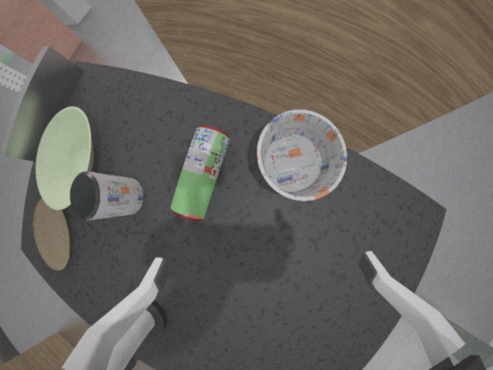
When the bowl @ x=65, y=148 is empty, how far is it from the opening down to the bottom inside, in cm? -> 6 centimetres.
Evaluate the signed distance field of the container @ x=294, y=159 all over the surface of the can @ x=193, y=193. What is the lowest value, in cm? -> 5 centimetres.
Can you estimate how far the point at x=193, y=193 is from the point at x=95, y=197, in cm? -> 13 centimetres.
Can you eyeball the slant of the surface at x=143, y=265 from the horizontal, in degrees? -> 0 deg.
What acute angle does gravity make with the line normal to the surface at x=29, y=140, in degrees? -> 90 deg.
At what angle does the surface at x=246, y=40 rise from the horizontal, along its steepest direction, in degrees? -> 90 deg.
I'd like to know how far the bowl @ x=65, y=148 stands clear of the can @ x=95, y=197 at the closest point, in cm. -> 3 centimetres.
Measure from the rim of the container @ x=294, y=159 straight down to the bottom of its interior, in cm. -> 7 centimetres.
